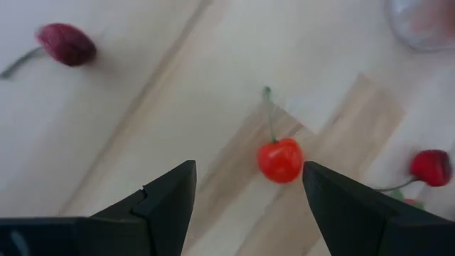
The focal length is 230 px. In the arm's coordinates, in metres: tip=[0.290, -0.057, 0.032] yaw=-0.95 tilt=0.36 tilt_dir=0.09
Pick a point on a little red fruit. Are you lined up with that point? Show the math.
Little red fruit: at (280, 155)
Spot straight below the gripper: (236, 159)
Error right in the picture ≈ 0.020 m
Error up in the picture ≈ 0.004 m
Picture right, in the arm's axes = (cos(yaw), sin(yaw)) = (cos(-0.95), sin(-0.95)) = (0.582, -0.813)
Picture up, in the arm's axes = (-sin(yaw), cos(yaw)) = (0.813, 0.582)
Move = error right · picture right + error up · picture up = 0.020 · (0.582, -0.813) + 0.004 · (0.813, 0.582) = (0.015, -0.014) m
Goal = tip + move = (0.290, -0.057) + (0.015, -0.014) = (0.305, -0.071) m
Distance to move = √(0.015² + (-0.014)²) = 0.021 m
Lined up (within 0.02 m)? 0.021 ≥ 0.02, so no
